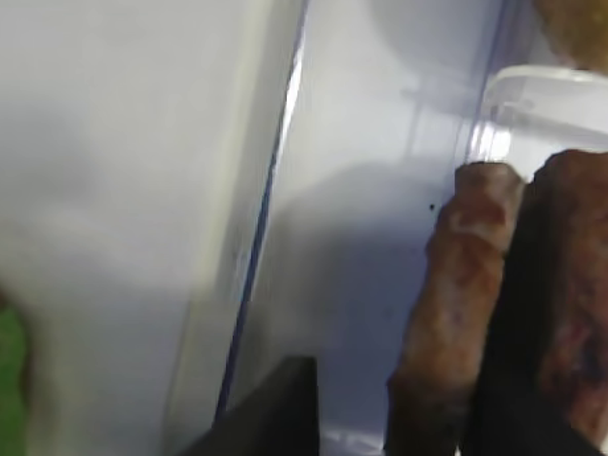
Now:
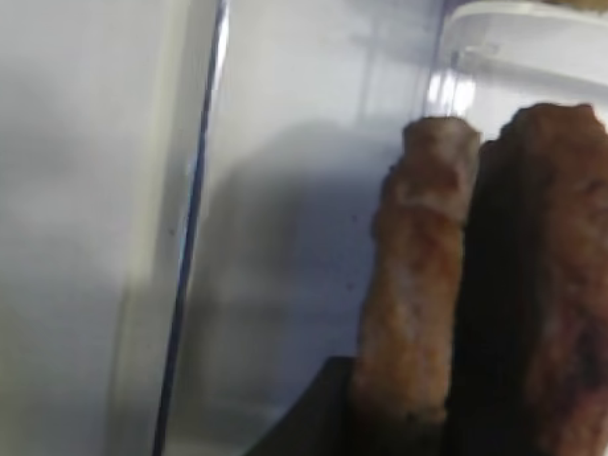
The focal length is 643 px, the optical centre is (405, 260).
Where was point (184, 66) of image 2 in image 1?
[256, 111]
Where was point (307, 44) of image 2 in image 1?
[364, 95]
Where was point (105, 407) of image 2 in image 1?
[162, 414]
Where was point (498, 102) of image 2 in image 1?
[534, 150]
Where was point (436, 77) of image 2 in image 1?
[477, 127]
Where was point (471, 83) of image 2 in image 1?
[507, 133]
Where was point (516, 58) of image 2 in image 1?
[548, 114]
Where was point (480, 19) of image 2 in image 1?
[518, 79]
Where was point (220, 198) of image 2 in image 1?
[277, 229]
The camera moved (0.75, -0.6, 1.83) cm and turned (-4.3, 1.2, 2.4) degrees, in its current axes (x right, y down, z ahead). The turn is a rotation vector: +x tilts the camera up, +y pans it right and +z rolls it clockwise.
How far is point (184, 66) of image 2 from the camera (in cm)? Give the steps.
Match in image 1: (256, 111)
Lens distortion: small
Without the rotation = (256, 111) rotated by (4.3, -1.2, -2.4) degrees = (231, 65)
Shift in x = 231 − 184 = 47 px
Pixels from centre = 231 − 405 = -174 px
Depth = (focal length × move right − pixels from centre × move ahead) ÷ shift = (643 × 0.75 − (-174) × 1.83) ÷ 47 = (482.25 − (-318.42)) ÷ 47 = 800.67 ÷ 47 = 17.0 cm
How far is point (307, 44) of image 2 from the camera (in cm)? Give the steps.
Match in image 1: (364, 95)
Lens distortion: small
Without the rotation = (364, 95) rotated by (4.3, -1.2, -2.4) degrees = (341, 44)
Shift in x = 341 − 307 = 34 px
Pixels from centre = 341 − 405 = -64 px
Depth = (focal length × move right − pixels from centre × move ahead) ÷ shift = (643 × 0.75 − (-64) × 1.83) ÷ 34 = (482.25 − (-117.12)) ÷ 34 = 599.37 ÷ 34 = 17.6 cm
